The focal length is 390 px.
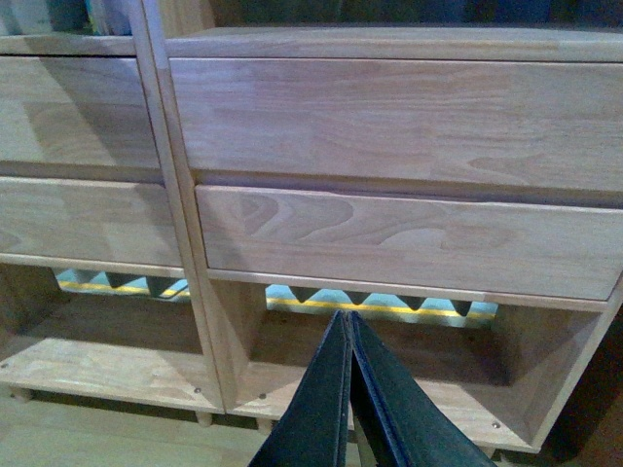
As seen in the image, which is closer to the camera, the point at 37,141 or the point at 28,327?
the point at 37,141

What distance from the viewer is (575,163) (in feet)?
1.32

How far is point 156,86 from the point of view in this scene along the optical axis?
42.5cm

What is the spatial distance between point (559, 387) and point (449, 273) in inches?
11.47

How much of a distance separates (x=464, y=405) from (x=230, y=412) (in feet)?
1.49

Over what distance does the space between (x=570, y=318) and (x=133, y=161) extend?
658 mm

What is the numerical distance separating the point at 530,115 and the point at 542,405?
1.664 ft

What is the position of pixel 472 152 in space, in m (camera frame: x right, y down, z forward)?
(0.172, -0.092, 0.413)

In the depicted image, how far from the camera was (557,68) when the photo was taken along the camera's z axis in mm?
359

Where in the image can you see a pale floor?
[79,438]

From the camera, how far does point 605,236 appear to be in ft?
1.46

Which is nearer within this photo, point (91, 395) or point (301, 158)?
point (301, 158)

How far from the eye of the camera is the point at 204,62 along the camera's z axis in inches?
16.01

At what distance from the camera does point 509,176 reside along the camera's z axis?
0.42 meters

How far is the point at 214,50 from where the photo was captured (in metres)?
0.40

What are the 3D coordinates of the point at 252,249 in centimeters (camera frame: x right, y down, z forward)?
(-8.2, 1.6, 53.5)

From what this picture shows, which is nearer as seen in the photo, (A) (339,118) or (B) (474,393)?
(A) (339,118)

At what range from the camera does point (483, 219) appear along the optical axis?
46.0 cm
